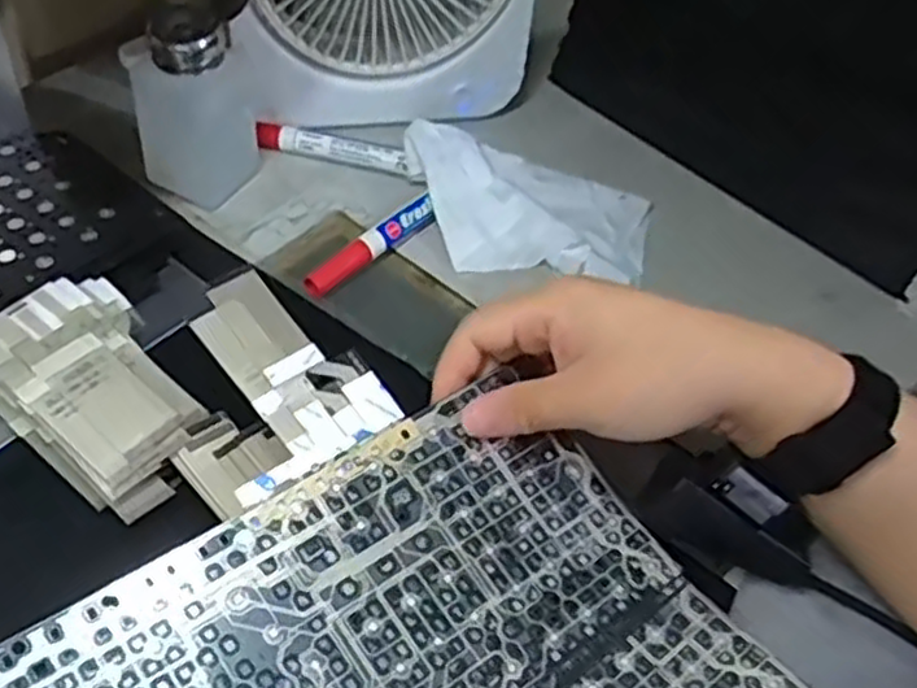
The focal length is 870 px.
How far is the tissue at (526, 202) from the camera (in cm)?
52.8
